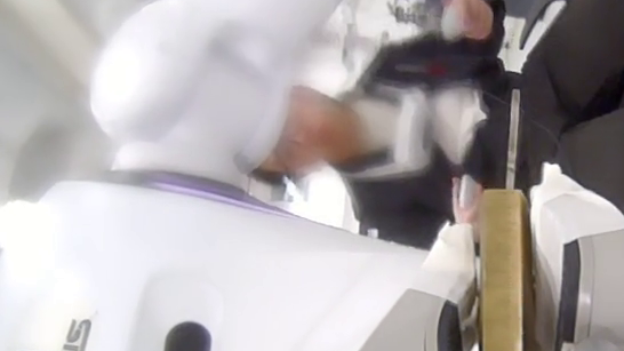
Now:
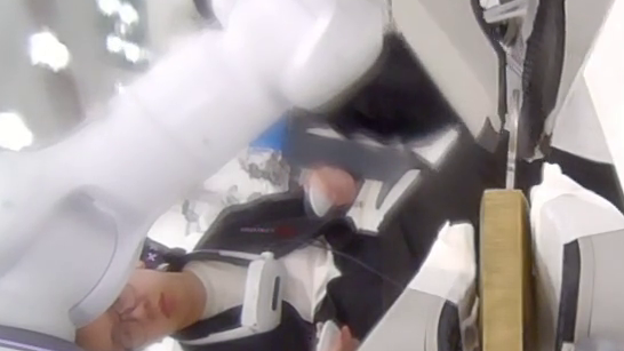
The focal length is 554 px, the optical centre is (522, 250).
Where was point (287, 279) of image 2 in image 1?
[437, 120]
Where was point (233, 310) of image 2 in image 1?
[387, 147]
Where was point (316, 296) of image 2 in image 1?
[463, 139]
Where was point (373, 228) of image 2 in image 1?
[518, 69]
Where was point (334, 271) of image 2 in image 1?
[480, 114]
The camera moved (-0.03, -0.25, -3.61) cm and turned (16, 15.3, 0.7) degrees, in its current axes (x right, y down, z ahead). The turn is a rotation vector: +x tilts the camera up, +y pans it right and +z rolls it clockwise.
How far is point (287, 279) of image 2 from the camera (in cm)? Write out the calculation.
In image 1: (437, 120)
Lens distortion: small
With the camera's turn undone = (437, 120) rotated by (-16, -15.3, -0.7) degrees = (278, 276)
Shift in x = 278 - 287 = -9 px, too small to triangulate
Depth ≈ 120.3 cm
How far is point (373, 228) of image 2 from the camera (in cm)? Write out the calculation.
In image 1: (518, 69)
Lens distortion: small
With the camera's turn undone = (518, 69) rotated by (-16, -15.3, -0.7) degrees = (368, 228)
Shift in x = 368 - 373 = -5 px, too small to triangulate
Depth ≈ 130.0 cm
